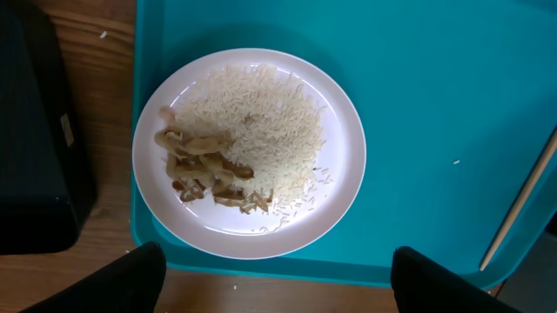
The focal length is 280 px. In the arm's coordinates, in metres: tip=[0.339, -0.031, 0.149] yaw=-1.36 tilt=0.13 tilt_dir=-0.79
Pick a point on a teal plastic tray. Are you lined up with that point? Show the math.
Teal plastic tray: pixel (441, 65)
Spot straight below the gripper: (259, 133)
Error right in the image: about 0.149 m
Error up in the image: about 0.052 m
Image right, in the arm's axes = (cos(yaw), sin(yaw)) = (cos(-1.36), sin(-1.36)) = (0.209, -0.978)
Image up, in the arm's axes = (-sin(yaw), cos(yaw)) = (0.978, 0.209)
Move = error right * image right + error up * image up = 0.149 * (0.209, -0.978) + 0.052 * (0.978, 0.209) = (0.082, -0.135) m
New position = tip + move = (0.339, -0.031) + (0.082, -0.135) = (0.421, -0.166) m
Length of the move = sqrt(0.082^2 + (-0.135)^2) = 0.158 m
Lined up (within 0.02 m)? 0.158 >= 0.02, so no
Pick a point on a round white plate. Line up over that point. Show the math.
Round white plate: pixel (232, 235)
Spot straight below the gripper: (259, 133)
Error right in the image: about -0.026 m
Error up in the image: about -0.103 m
Image right, in the arm's axes = (cos(yaw), sin(yaw)) = (cos(-1.36), sin(-1.36)) = (0.209, -0.978)
Image up, in the arm's axes = (-sin(yaw), cos(yaw)) = (0.978, 0.209)
Move = error right * image right + error up * image up = -0.026 * (0.209, -0.978) + (-0.103) * (0.978, 0.209) = (-0.106, 0.004) m
New position = tip + move = (0.339, -0.031) + (-0.106, 0.004) = (0.233, -0.027) m
Length of the move = sqrt((-0.106)^2 + 0.004^2) = 0.106 m
Lined up to begin with (within 0.02 m)? 0.106 >= 0.02, so no
